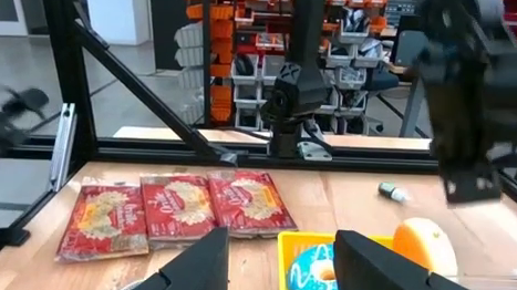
Measure the sideways offset of the blue-iced donut near (x=313, y=278) from the jaws.
Answer: 51 mm right.
Along the direction of approach, how far does the blue-iced donut near (x=313, y=278) lie ahead of the tips?
Answer: 173 mm.
How much up-down offset separates the blue-iced donut near (x=313, y=278) from the TCP's approach line in the tool frame?
Answer: 140 mm down.
